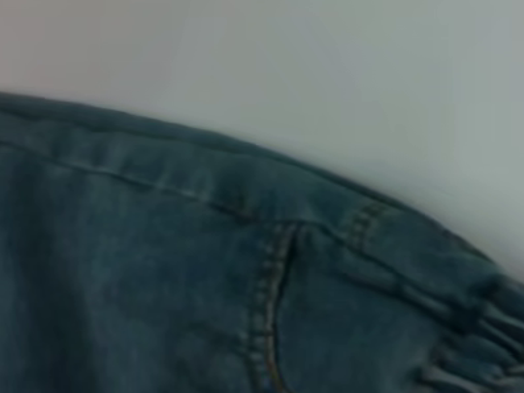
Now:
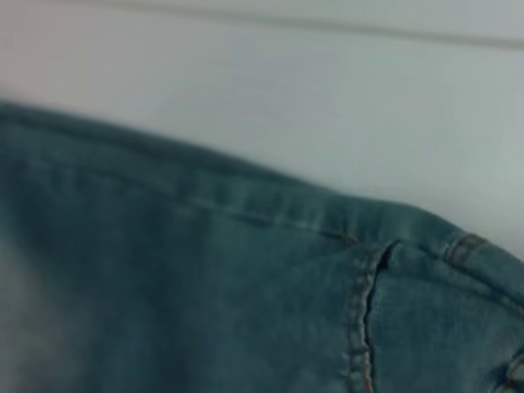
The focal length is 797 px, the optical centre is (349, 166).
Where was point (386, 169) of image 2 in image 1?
[274, 112]
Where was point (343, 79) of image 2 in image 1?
[226, 25]
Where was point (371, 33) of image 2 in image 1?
out of view
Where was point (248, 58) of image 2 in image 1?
[129, 14]
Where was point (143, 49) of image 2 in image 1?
[21, 16]
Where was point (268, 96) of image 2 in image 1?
[152, 51]
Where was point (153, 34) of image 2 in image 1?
out of view
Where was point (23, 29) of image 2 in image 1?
out of view
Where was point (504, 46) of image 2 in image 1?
out of view
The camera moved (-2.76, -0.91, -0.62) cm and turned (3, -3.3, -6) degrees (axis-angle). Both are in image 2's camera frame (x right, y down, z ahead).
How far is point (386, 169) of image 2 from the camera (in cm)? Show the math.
Match in image 1: (274, 112)
Lens distortion: small
With the camera's turn undone = (274, 112) rotated by (-3, 3.3, 6) degrees = (324, 149)
Parallax in x = 324 - 386 = -62 px
Pixels from centre = 324 - 349 = -25 px
Depth = (focal length * move right - pixels from centre * move ahead) / parallax = (797 * (-2.76) - (-25) * (-0.62)) / (-62) = (-2199.72 - 15.5) / (-62) = -2215.22 / (-62) = 35.7 cm
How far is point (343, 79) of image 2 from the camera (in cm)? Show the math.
Match in image 1: (226, 25)
Lens distortion: small
With the camera's turn undone = (226, 25) rotated by (-3, 3.3, 6) degrees = (286, 59)
Parallax in x = 286 - 343 = -57 px
Pixels from centre = 286 - 349 = -63 px
Depth = (focal length * move right - pixels from centre * move ahead) / parallax = (797 * (-2.76) - (-63) * (-0.62)) / (-57) = (-2199.72 - 39.06) / (-57) = -2238.78 / (-57) = 39.3 cm
